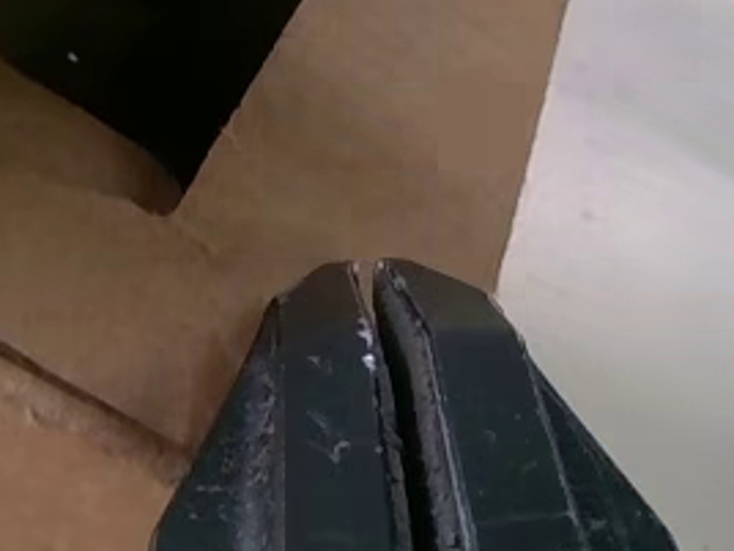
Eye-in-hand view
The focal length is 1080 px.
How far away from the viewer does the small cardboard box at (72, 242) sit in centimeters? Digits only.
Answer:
9.3
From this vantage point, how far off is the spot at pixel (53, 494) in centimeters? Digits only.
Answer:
9.2
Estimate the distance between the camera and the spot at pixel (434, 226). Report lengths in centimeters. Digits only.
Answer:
11.9
